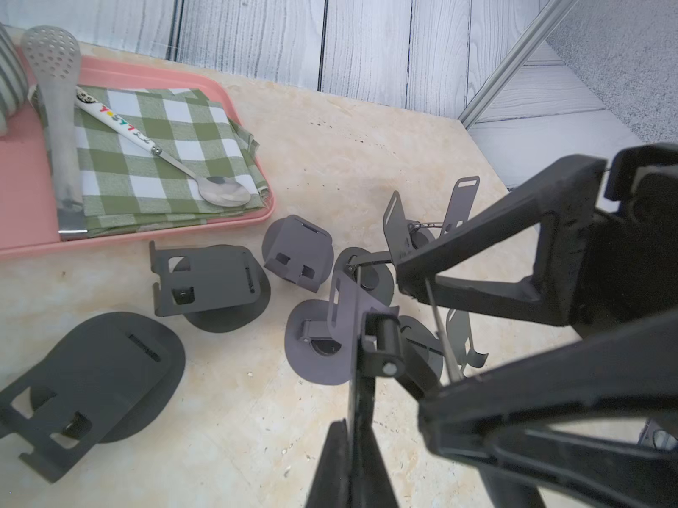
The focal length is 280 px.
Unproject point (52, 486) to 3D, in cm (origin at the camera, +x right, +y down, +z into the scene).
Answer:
(-16.9, 12.8, 16.1)

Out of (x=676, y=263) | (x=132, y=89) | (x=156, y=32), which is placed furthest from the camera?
(x=156, y=32)

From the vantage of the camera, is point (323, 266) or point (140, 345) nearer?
point (140, 345)

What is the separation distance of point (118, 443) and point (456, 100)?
86.8 centimetres

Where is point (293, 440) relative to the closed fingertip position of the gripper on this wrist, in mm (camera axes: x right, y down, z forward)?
(-38, 88, 133)

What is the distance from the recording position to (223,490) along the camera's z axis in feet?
0.629

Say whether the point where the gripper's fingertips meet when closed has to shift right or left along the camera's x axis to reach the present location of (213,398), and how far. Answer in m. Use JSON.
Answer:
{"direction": "left", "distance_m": 0.098}

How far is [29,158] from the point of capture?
0.244 meters

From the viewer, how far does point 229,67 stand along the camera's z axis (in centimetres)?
45.1

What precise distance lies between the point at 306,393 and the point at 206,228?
0.578 ft

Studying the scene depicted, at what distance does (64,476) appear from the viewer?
6.49 inches

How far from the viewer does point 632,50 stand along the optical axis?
1.775 feet

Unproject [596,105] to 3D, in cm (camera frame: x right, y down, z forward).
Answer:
(50.7, -27.4, 57.2)

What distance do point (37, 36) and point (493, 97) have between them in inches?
31.52

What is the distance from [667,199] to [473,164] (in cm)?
63.9

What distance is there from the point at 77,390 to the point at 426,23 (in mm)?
704

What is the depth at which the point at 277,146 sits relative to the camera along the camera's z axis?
0.396 m

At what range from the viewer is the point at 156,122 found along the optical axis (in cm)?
30.5

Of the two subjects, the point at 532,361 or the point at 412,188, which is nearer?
the point at 532,361

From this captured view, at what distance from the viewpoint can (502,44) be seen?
2.247ft

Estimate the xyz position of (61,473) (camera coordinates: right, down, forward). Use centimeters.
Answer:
(-15.8, 11.7, 15.6)

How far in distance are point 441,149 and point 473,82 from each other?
243mm

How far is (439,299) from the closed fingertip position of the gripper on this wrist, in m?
0.058

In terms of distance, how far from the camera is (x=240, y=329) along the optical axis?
252 mm

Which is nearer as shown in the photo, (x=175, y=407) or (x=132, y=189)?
(x=175, y=407)

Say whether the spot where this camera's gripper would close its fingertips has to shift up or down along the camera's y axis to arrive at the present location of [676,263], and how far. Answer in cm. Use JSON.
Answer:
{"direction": "up", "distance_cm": 5.3}

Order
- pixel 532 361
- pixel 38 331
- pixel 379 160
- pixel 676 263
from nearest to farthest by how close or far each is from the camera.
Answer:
pixel 532 361, pixel 676 263, pixel 38 331, pixel 379 160
